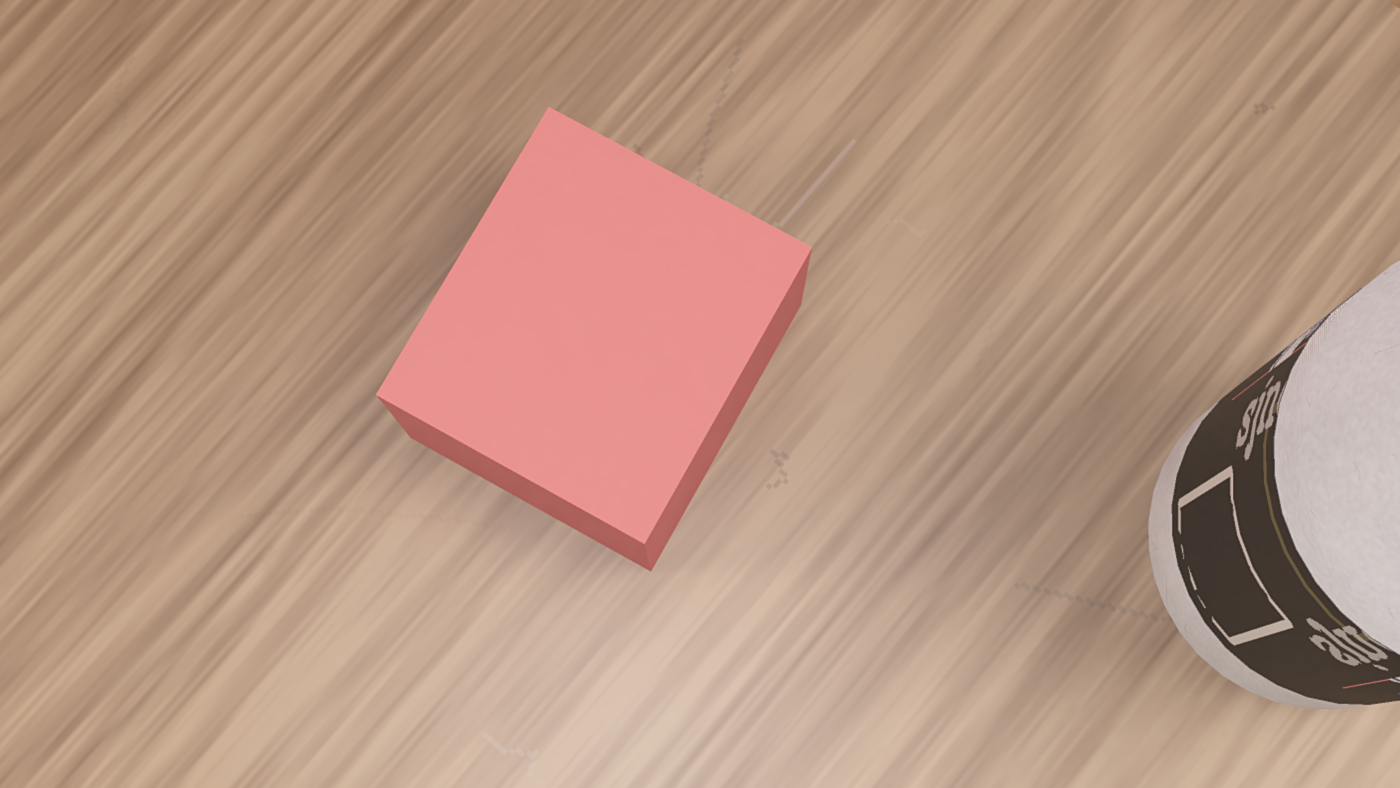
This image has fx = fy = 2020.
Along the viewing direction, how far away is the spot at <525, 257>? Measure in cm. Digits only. 26.4
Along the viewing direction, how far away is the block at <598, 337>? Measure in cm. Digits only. 26.2
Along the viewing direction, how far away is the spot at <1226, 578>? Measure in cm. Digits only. 25.2
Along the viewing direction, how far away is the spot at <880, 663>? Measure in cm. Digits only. 28.5
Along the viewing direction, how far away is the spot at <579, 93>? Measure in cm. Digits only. 30.2
